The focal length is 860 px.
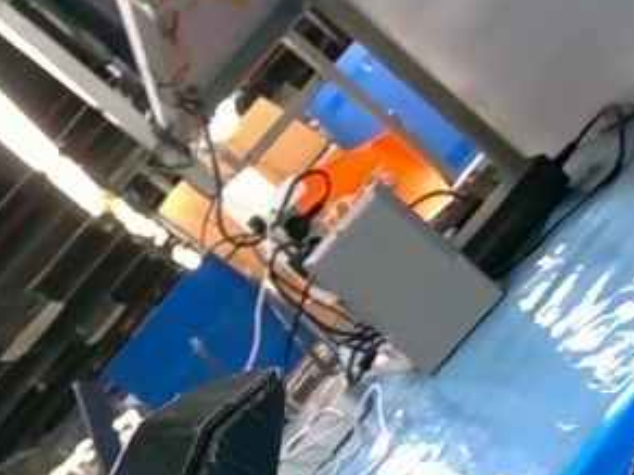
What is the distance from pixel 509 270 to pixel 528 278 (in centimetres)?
9.6

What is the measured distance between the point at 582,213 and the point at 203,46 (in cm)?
45.5

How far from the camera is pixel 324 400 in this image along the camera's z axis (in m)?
1.046

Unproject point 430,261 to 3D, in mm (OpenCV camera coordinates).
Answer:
(119, 26, 888)

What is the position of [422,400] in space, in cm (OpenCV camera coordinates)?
(10.4, 16.2, 83.1)

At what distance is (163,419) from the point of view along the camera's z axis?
85mm

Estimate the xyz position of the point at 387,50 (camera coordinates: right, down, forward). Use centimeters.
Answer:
(10.6, -26.8, 128.0)

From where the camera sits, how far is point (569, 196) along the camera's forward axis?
3.126ft

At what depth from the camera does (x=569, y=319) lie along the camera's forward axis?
0.628 meters

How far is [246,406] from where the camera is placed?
0.090m

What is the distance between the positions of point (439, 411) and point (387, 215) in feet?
0.736

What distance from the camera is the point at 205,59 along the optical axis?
3.449 feet

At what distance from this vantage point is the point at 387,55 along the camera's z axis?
1.282 meters

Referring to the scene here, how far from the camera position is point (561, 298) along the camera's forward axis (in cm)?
68.6

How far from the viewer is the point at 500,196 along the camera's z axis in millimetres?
995
